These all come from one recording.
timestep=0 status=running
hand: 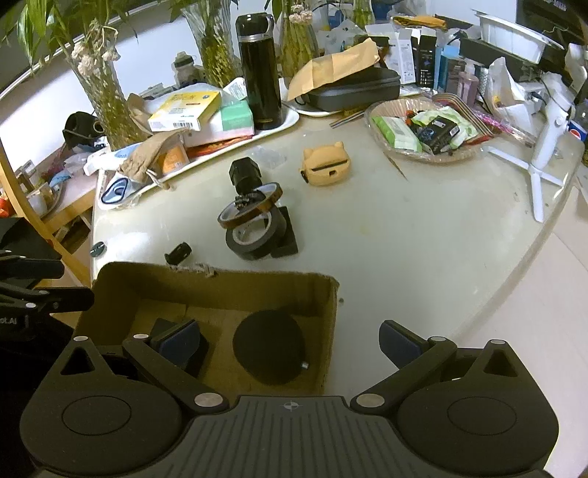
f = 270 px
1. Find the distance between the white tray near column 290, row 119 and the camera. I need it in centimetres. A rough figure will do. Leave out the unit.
51
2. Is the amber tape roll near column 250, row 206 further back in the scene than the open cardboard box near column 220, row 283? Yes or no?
Yes.
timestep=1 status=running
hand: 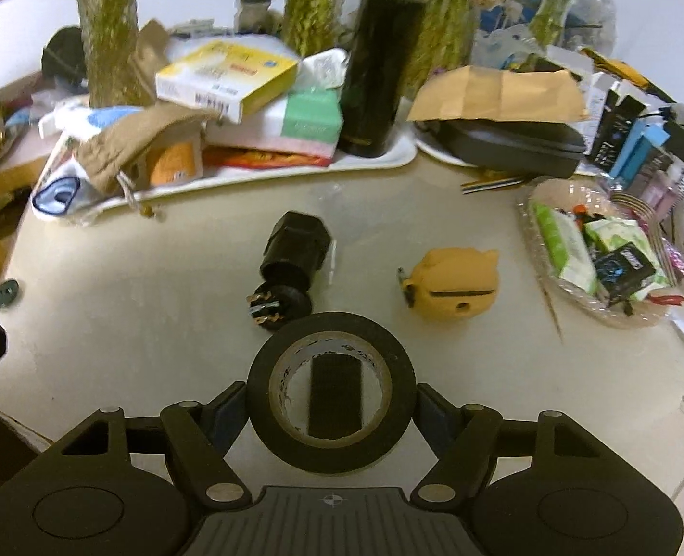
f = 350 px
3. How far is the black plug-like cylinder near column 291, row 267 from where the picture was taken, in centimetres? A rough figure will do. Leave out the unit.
24
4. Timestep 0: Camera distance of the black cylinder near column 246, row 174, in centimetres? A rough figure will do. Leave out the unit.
36
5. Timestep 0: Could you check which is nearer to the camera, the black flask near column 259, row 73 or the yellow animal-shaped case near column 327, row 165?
yellow animal-shaped case
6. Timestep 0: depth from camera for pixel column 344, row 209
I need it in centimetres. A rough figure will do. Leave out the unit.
36
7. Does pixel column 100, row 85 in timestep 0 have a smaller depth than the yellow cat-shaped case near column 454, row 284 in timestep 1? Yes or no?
No.
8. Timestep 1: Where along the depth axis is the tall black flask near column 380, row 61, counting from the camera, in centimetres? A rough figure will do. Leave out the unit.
31
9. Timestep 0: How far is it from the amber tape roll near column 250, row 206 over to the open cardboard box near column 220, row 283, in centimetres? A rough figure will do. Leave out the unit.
13
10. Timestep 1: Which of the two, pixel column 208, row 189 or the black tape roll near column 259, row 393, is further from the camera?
pixel column 208, row 189
